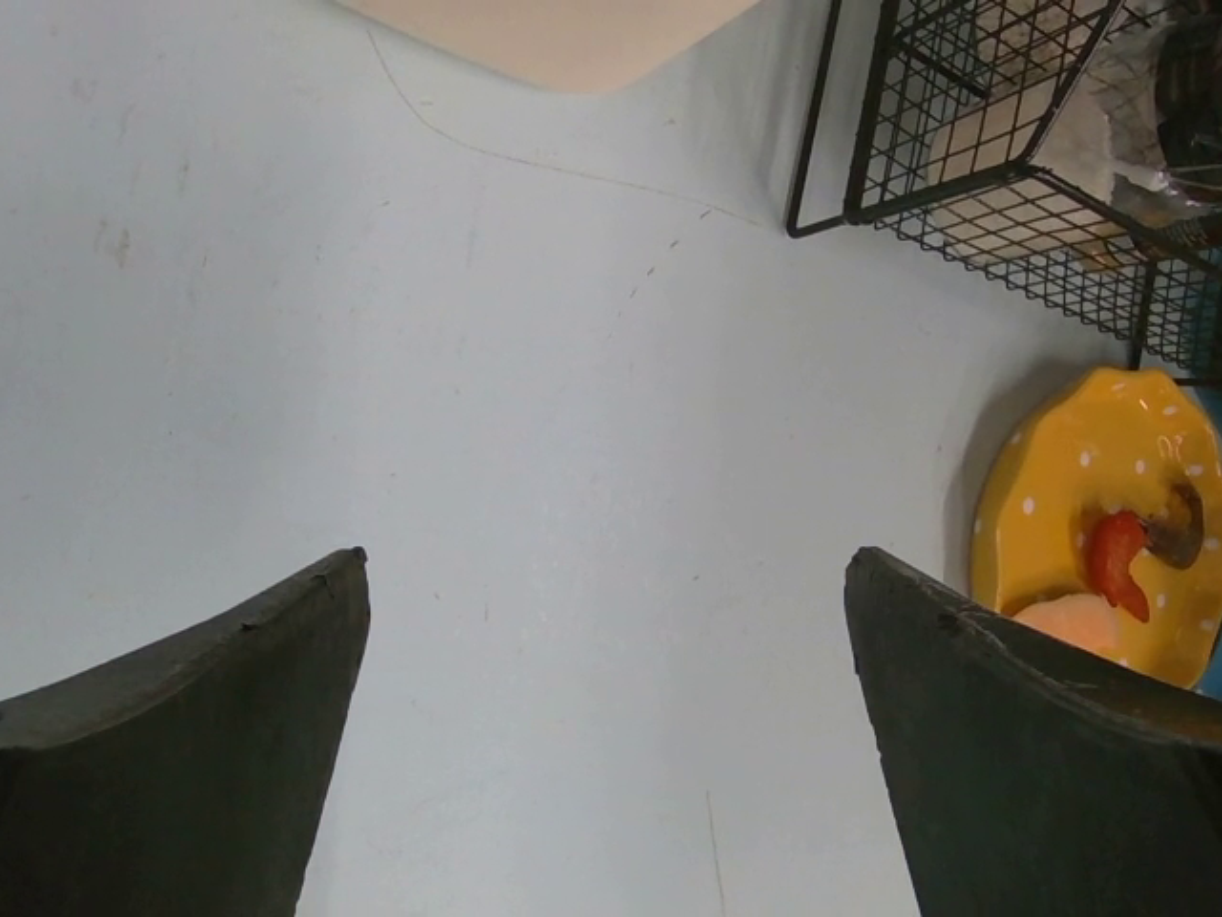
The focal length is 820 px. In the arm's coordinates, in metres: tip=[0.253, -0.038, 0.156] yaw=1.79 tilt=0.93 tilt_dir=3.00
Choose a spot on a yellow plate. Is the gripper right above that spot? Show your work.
Yellow plate: at (1093, 459)
Spot straight below the gripper: (426, 505)
Error right in the picture ≈ 0.343 m
Error up in the picture ≈ 0.012 m
Picture right, in the arm's axes = (cos(yaw), sin(yaw)) = (cos(1.79), sin(1.79)) = (-0.217, 0.976)
Picture up, in the arm's axes = (-sin(yaw), cos(yaw)) = (-0.976, -0.217)
Move = error right * picture right + error up * picture up = 0.343 * (-0.217, 0.976) + 0.012 * (-0.976, -0.217) = (-0.086, 0.332) m
New position = tip + move = (0.253, -0.038) + (-0.086, 0.332) = (0.167, 0.294) m
Length of the move = sqrt((-0.086)^2 + 0.332^2) = 0.343 m
Lined up (within 0.02 m)? 0.343 >= 0.02, so no
